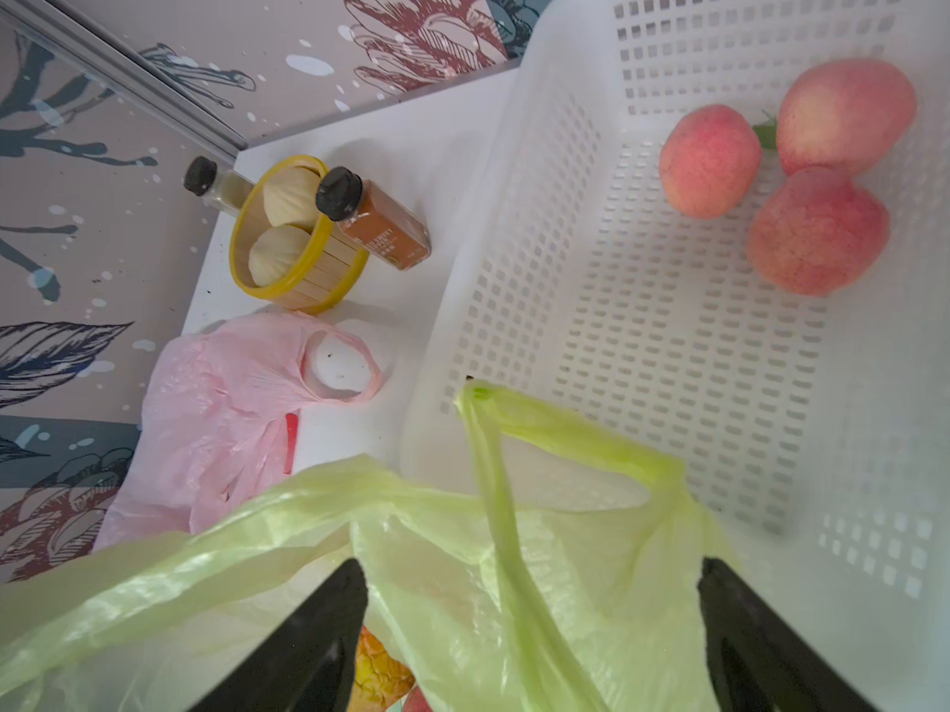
how wide the bottle near <373, 221> is?
5.0 centimetres
Depth to the pink bag, please.
50.8 centimetres
Which of these two is further from the camera: the bottle near <373, 221>, the basket near <325, 270>?
the basket
